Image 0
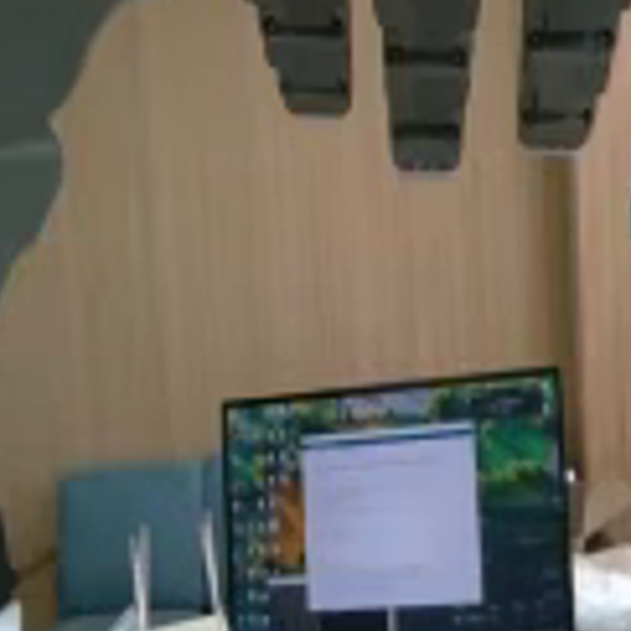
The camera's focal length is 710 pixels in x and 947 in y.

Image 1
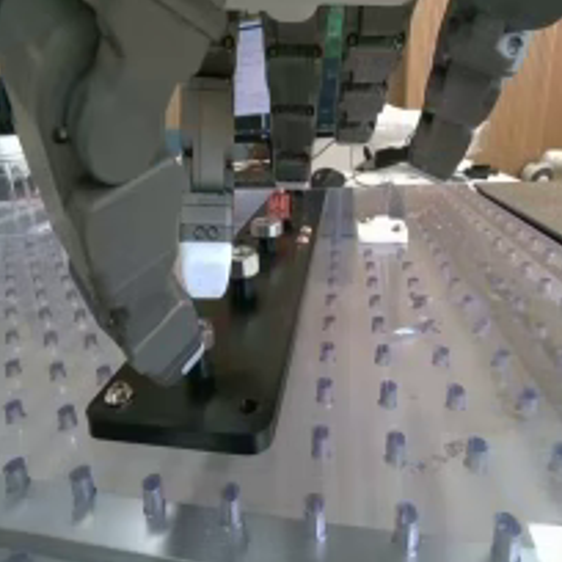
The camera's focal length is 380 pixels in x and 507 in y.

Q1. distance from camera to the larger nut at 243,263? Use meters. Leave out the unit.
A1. 0.20

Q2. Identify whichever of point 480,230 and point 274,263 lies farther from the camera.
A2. point 480,230

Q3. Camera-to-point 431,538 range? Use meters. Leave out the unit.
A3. 0.10

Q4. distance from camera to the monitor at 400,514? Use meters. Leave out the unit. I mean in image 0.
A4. 1.08

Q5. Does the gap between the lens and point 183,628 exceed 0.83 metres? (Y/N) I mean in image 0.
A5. Y.

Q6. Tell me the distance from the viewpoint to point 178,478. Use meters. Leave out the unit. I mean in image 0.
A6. 2.71

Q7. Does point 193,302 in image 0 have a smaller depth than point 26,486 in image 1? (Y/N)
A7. N.

